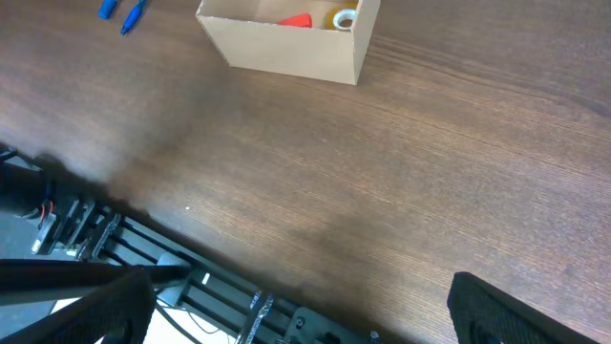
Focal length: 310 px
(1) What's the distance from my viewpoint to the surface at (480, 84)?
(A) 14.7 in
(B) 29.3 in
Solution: A
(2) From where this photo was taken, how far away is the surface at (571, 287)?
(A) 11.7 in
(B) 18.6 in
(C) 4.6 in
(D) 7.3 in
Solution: A
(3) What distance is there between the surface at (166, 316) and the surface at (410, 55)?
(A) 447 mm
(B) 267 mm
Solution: A
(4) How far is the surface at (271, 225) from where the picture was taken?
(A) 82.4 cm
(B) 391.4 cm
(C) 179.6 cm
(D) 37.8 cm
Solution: D
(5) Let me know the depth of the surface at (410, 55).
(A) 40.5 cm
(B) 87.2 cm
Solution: A
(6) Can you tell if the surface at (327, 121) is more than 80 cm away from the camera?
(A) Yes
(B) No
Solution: B
